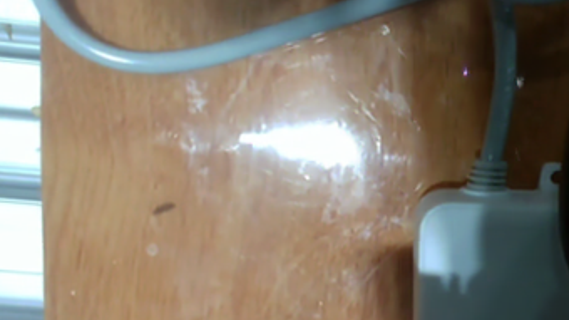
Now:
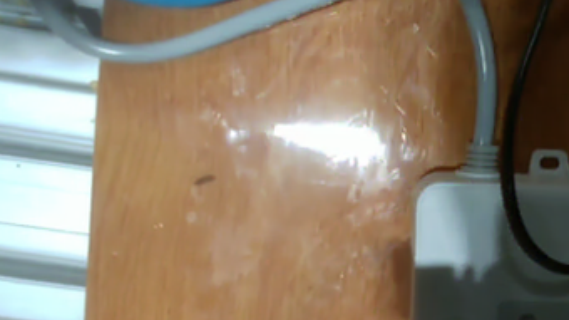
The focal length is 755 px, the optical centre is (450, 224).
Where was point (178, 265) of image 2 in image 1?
[142, 302]
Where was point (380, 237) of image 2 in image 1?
[361, 258]
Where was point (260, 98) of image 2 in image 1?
[219, 114]
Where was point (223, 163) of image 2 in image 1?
[183, 188]
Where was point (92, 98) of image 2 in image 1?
[36, 125]
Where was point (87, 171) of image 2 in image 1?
[37, 206]
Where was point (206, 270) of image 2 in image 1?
[173, 305]
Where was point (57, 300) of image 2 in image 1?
out of view
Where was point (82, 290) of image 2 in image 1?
out of view
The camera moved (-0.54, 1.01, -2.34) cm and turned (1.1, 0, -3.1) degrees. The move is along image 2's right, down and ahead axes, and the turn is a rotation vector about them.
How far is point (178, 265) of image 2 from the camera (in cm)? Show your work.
In image 1: (142, 302)
Lens distortion: small
With the camera's turn undone = (142, 302) rotated by (-1.1, 0, 3.1) degrees = (137, 300)
Shift in x = 137 - 178 = -41 px
Pixels from centre = 137 - 450 = -313 px
Depth = (focal length × move right - pixels from centre × move ahead) / shift = (755 × (-0.54) - (-313) × (-2.34)) / (-41) = (-407.7 - 732.42) / (-41) = -1140.12 / (-41) = 27.8 cm
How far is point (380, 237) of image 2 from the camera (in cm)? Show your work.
In image 1: (361, 258)
Lens distortion: small
With the camera's turn undone = (361, 258) rotated by (-1.1, 0, 3.1) degrees = (359, 268)
Shift in y = 268 - 237 = 31 px
Pixels from centre = 268 - 224 = 44 px
Depth = (focal length × move down - pixels from centre × move ahead) / shift = (755 × 1.01 - 44 × (-2.34)) / 31 = (762.55 - (-102.96)) / 31 = 865.51 / 31 = 27.9 cm
